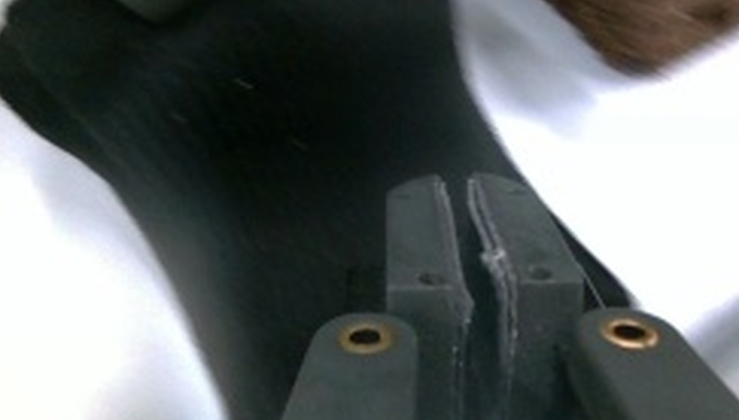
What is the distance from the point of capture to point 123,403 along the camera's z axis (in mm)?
155

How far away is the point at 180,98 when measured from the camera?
11.2 centimetres

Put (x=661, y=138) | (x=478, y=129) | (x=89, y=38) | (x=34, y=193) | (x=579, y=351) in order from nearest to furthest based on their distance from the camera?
1. (x=579, y=351)
2. (x=89, y=38)
3. (x=478, y=129)
4. (x=661, y=138)
5. (x=34, y=193)

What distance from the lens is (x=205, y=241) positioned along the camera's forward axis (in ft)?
0.40

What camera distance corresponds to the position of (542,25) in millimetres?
193

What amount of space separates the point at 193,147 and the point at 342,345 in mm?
61

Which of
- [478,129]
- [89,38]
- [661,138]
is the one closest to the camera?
[89,38]

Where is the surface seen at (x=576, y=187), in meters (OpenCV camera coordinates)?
(0.052, -0.006, 0.164)

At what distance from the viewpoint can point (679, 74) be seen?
0.579 feet

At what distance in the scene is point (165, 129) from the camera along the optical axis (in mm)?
113

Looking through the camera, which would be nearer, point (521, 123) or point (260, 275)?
point (260, 275)

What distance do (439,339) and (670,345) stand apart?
2.4cm

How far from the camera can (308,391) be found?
63 millimetres

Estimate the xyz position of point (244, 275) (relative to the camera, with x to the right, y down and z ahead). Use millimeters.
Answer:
(-22, 11, 117)

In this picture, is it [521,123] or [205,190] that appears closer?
[205,190]

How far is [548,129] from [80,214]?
0.13 metres

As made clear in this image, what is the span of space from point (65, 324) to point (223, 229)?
0.07 meters

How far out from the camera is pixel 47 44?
0.372ft

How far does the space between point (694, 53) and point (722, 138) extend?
0.03 m

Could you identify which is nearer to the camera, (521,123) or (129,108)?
(129,108)

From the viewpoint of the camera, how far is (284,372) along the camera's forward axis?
0.350ft

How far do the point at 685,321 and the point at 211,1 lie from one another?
0.386 ft

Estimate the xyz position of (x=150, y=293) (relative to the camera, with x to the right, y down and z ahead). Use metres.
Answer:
(-0.055, 0.021, 0.169)
